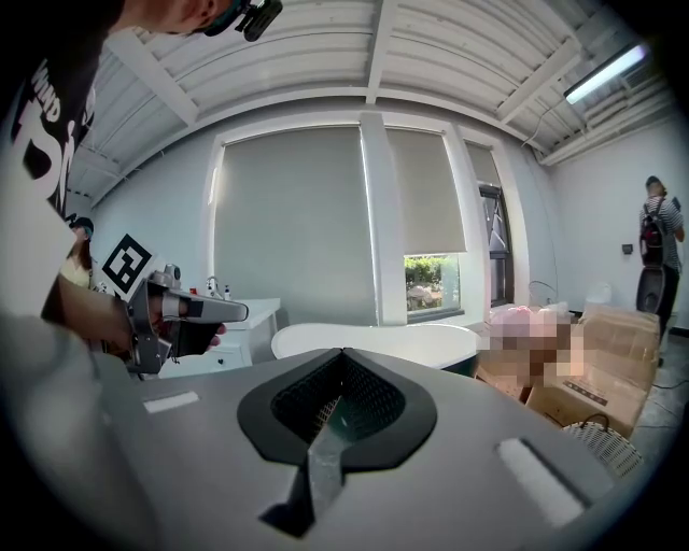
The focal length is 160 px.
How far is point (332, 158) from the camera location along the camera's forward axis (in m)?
1.376

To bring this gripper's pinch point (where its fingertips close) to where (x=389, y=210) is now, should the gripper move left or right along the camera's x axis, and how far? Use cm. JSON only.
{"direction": "right", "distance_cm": 35.9}

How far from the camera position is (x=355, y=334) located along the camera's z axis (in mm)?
1163

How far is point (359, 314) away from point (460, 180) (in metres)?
1.708

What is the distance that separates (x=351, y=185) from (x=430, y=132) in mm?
1209

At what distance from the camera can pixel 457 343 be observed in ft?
3.238

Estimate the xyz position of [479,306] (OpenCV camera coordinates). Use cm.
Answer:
(129.2, 33.8, 129.5)

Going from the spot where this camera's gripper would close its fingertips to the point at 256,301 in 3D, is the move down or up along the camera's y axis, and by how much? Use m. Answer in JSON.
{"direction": "down", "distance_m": 0.180}

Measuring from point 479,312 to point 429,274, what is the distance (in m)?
0.636

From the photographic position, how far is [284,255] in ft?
4.440

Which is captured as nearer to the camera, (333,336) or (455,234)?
(333,336)

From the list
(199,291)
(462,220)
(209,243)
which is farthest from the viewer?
(462,220)

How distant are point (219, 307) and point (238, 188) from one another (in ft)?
5.562

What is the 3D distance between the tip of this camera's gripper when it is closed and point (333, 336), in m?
1.126

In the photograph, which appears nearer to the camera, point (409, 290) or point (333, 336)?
point (333, 336)

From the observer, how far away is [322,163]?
137.1 centimetres

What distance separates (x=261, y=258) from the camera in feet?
4.400

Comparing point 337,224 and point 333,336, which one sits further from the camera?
point 337,224

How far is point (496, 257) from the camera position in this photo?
1586 millimetres

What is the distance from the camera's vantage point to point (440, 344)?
1083 millimetres

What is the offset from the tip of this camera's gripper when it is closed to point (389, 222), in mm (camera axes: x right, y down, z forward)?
(354, -443, 1138)

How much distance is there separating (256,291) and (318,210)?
89.8 centimetres

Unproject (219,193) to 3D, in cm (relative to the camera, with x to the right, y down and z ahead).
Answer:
(-128.1, -79.2, 131.6)

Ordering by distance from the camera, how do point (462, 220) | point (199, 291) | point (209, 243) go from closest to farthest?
point (199, 291) < point (209, 243) < point (462, 220)

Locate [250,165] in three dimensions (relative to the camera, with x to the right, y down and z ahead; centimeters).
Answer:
(-95.6, -106.6, 133.2)

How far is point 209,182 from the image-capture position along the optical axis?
1210 mm

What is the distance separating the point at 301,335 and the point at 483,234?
177.0 centimetres
